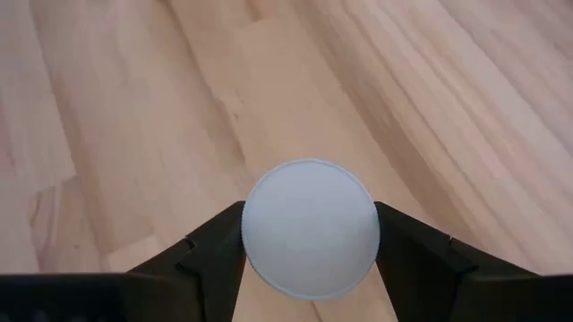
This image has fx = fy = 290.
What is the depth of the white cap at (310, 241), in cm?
8.5
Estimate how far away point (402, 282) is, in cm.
8.2
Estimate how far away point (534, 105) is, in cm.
26.1
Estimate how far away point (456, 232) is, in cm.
22.8
